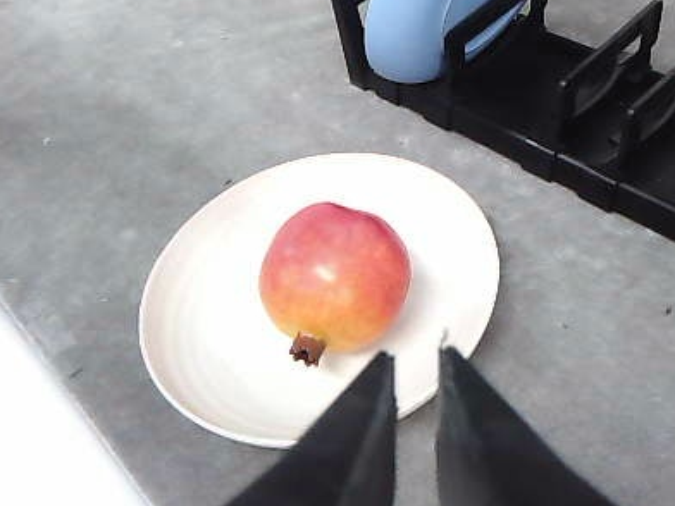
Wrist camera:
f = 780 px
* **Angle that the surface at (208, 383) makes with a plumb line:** 71 degrees
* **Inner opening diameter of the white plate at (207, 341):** 18.6 centimeters
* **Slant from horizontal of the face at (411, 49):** 70 degrees
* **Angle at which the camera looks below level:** 48 degrees
